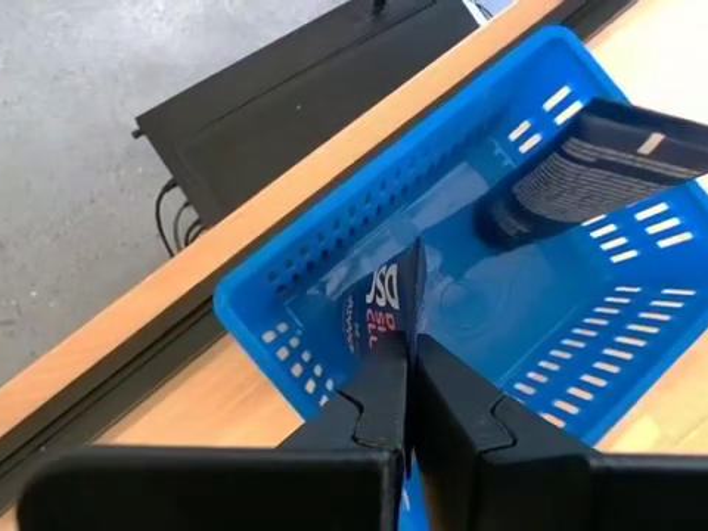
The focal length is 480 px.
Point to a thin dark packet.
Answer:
[396,295]

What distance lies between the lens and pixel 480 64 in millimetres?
214

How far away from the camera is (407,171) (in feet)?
0.569

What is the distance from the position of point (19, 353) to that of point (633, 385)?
1068 millimetres

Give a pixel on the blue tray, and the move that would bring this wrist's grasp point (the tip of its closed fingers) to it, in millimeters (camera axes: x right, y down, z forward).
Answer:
[323, 319], offset (-23, 2, 86)

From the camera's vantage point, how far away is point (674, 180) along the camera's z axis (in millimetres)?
129

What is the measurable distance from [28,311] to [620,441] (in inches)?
41.02

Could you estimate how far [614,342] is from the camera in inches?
6.98

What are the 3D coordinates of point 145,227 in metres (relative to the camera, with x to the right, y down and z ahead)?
(-0.427, -0.077, 0.977)

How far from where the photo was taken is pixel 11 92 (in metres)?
0.986

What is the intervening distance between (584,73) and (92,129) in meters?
1.061

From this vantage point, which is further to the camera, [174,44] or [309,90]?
[174,44]

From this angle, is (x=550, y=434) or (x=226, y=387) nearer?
(x=550, y=434)

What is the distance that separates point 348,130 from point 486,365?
11.7 centimetres

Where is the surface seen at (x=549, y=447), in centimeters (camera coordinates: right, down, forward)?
(2.4, 2.3, 5.9)

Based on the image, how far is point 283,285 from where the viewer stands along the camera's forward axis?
0.585 feet

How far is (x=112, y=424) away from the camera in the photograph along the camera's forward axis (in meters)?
0.184

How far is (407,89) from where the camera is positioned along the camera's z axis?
0.702 feet

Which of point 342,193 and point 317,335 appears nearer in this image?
point 342,193
